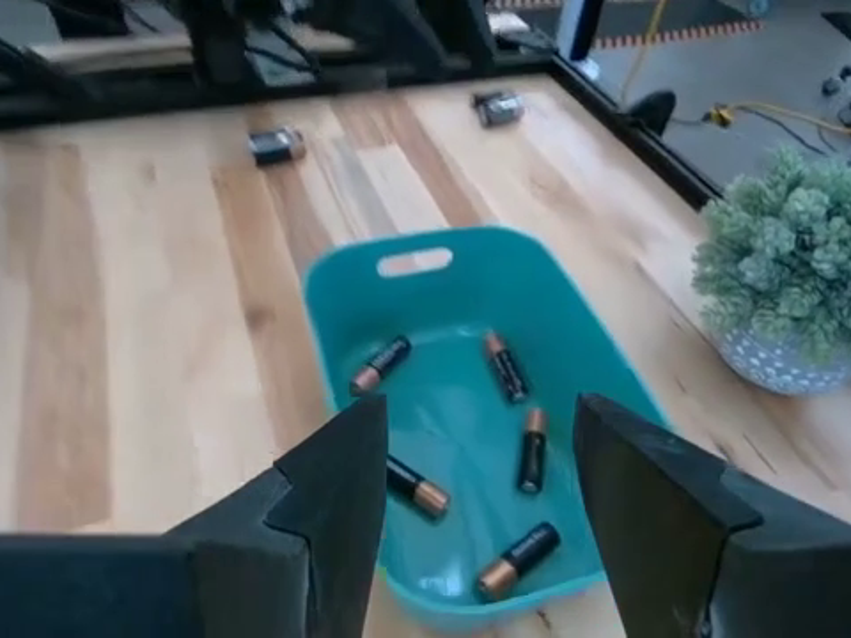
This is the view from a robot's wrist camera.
[request] If the Duracell battery at (518,559) were mistakenly moved to exactly where the silver-and-black AA battery at (389,357) is, would it shift to the right or left?
[reply] left
[request] From the camera's view, to catch the silver-and-black AA battery at (389,357) before it topples sideways into the Duracell battery at (518,559), put the support on its right or left side?
[reply] right
[request] After mirroring the image left-to-right, which would appear higher, the Duracell battery at (518,559) or the silver-and-black AA battery at (389,357)?
[reply] the silver-and-black AA battery
